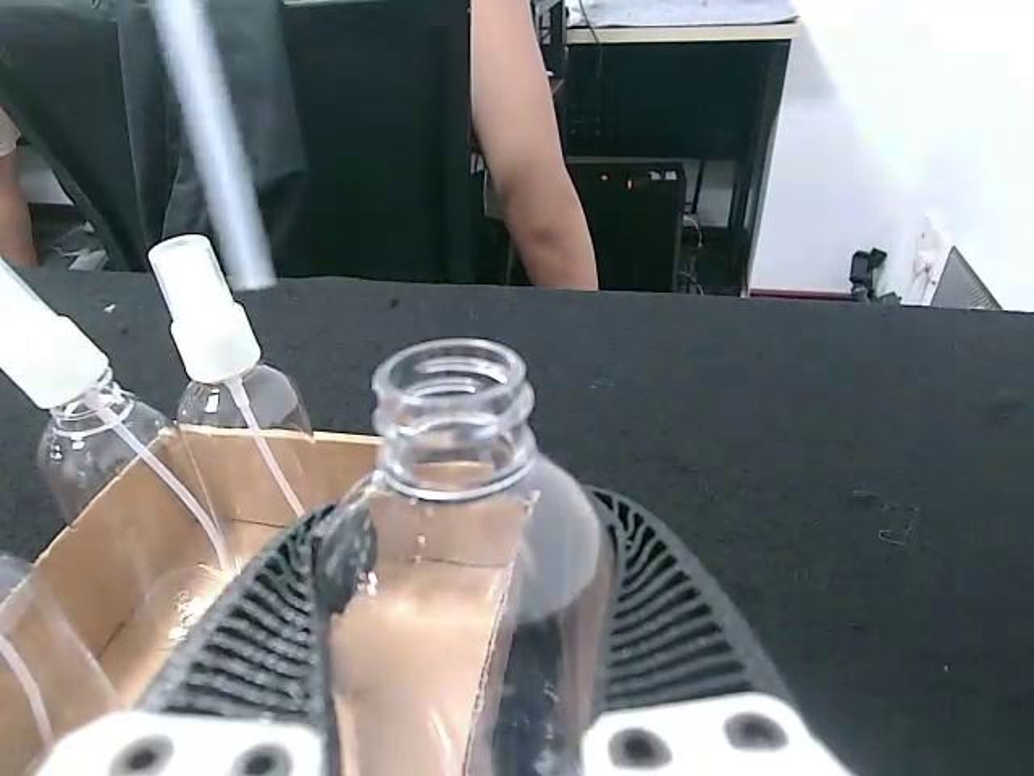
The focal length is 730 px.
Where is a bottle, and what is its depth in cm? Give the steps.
Location: (482, 598)
Edges: (319, 554), (609, 558)
Size in pixels = √((609 − 319)² + (558 − 554)²) = 290 px
True size ≈ 4.3 cm
Depth = focal length × true size ÷ size in pixels = 730 × 4.3 ÷ 290 = 10.8 cm
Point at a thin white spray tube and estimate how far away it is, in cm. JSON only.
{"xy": [235, 383], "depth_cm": 23.2}
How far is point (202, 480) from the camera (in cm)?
25.2
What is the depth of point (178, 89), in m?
0.570
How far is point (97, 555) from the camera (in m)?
0.251
